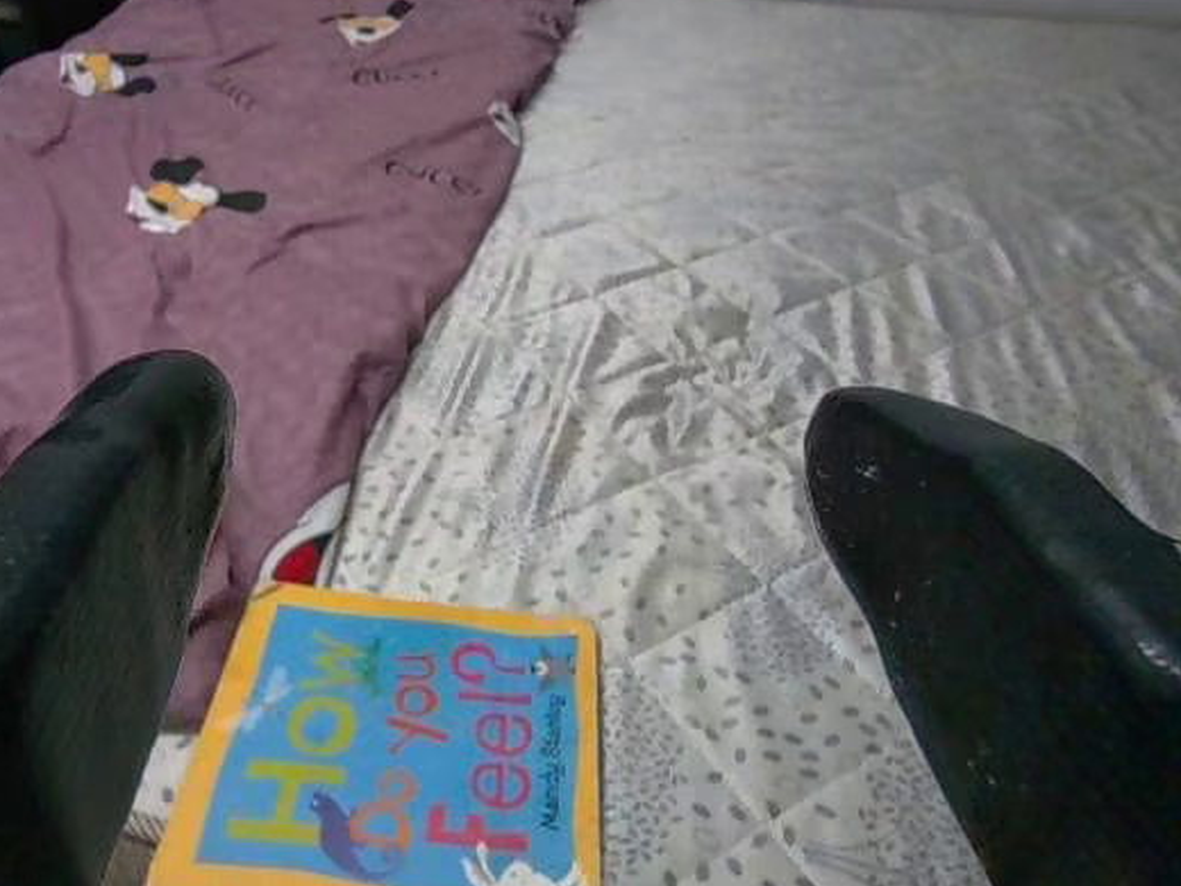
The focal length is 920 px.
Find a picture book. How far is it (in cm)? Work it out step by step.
Pixel: (389, 757)
Endpoints: (203, 739), (598, 739)
Apparent span = 598 - 203 = 395 px
Actual span ≈ 19.1 cm
Depth = focal length * actual span / apparent span = 920 * 19.1 / 395 = 44.5 cm
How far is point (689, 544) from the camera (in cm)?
55.0
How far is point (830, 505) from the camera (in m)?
0.098
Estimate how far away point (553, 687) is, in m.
0.471
